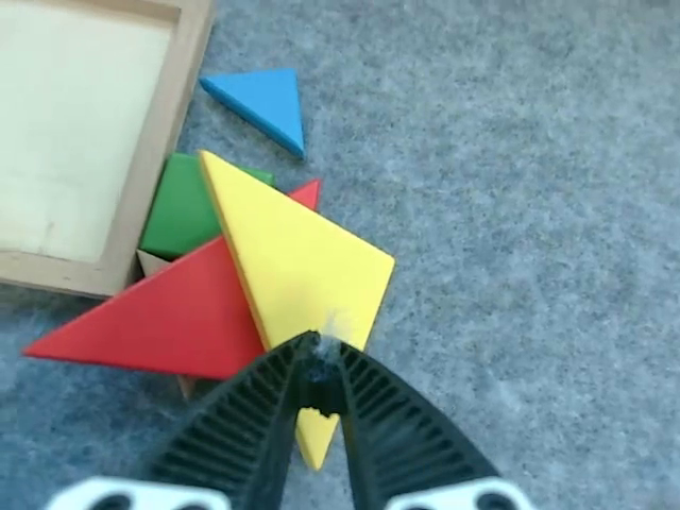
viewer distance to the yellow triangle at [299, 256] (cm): 14.5
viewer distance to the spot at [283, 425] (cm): 10.1
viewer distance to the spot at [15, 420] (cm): 14.1
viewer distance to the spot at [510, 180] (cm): 17.8
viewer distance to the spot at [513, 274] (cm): 16.7
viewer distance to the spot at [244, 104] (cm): 17.0
